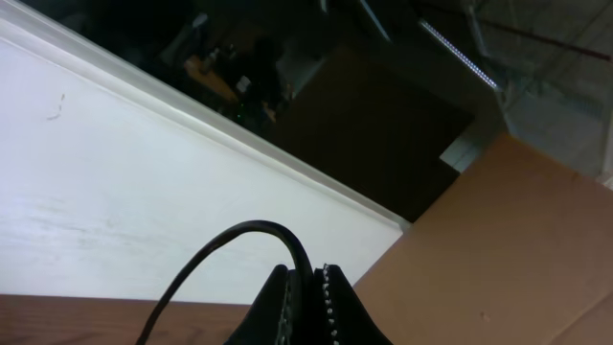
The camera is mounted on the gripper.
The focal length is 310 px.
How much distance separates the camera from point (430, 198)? 92.3 cm
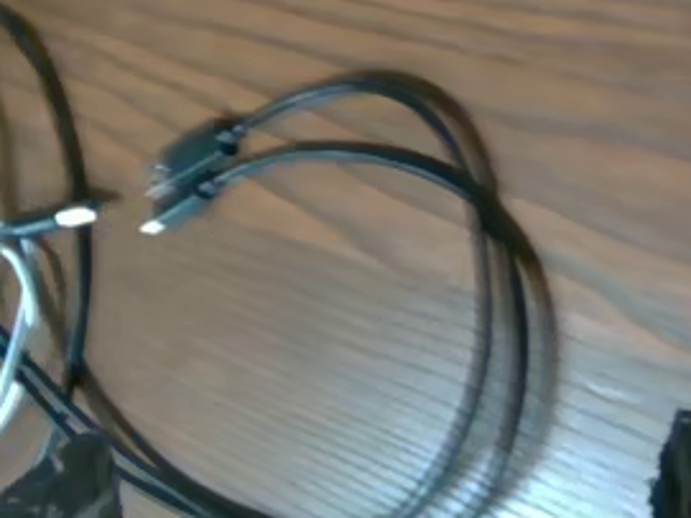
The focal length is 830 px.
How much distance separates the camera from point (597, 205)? 22.3 cm
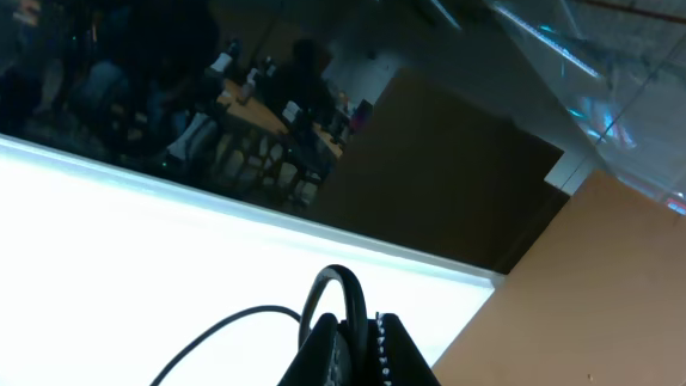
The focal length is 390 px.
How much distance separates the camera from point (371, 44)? 55.4 cm
